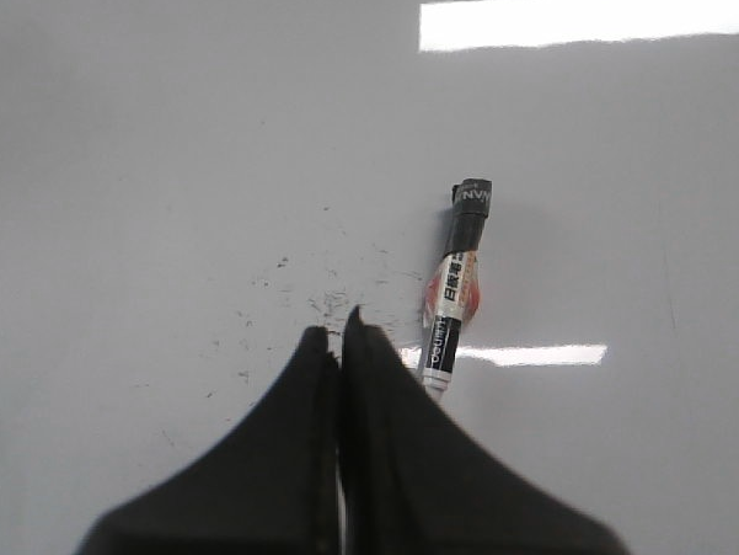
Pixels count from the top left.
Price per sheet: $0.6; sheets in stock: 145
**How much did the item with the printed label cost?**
The photo doesn't show what it cost, so I can't tell.

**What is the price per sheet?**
$0.6 per sheet

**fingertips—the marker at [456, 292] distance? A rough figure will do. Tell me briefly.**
About 210 millimeters.

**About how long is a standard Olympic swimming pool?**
A standard Olympic swimming pool is 50 metres long.

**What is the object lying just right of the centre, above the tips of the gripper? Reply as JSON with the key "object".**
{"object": "marker pen"}

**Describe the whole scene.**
A black and white marker lies on a shiny, pale surface, with something reddish showing behind its middle. Small dark specks and smudges are scattered to its left, and bright light reflects off the surface in two places. The dark fingers of a gripper reach in from the bottom.

